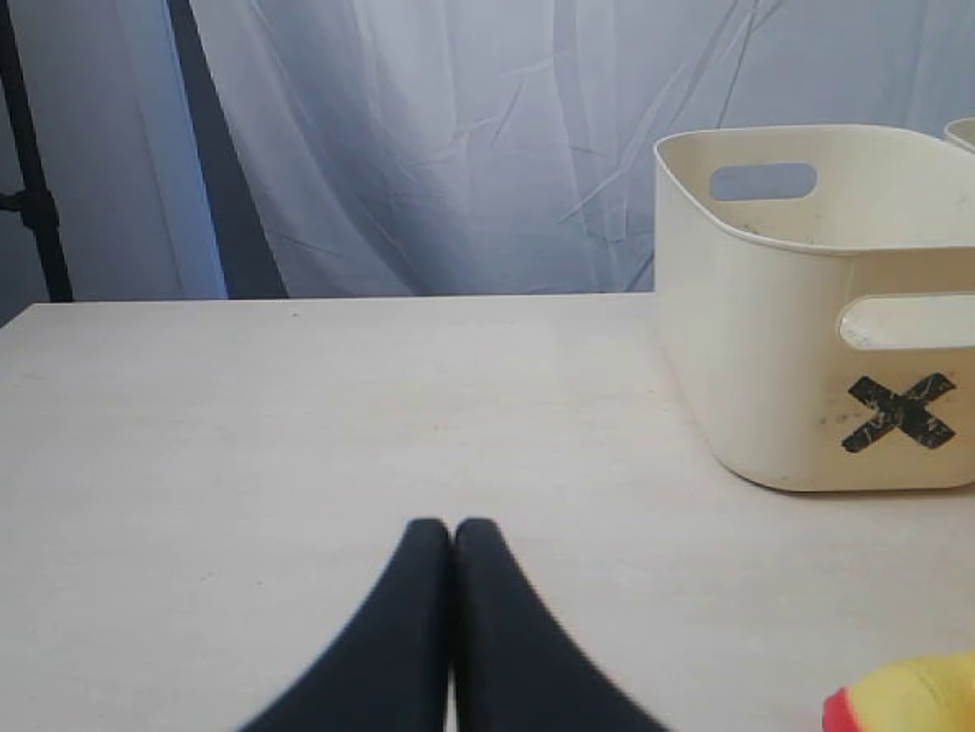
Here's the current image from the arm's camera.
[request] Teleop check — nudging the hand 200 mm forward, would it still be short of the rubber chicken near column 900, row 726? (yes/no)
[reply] No.
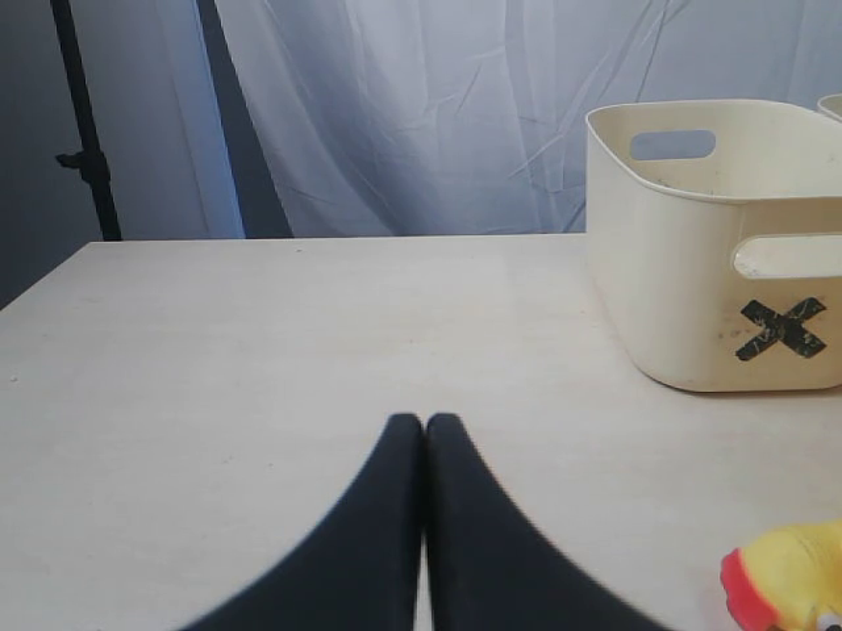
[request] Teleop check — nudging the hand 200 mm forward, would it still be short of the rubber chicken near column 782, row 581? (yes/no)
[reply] No.
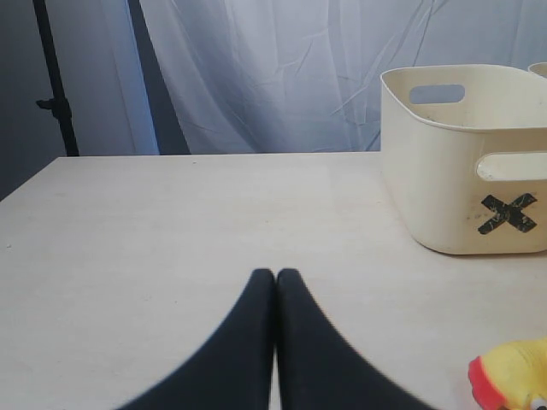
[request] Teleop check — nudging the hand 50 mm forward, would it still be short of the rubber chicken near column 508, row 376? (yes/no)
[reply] Yes.
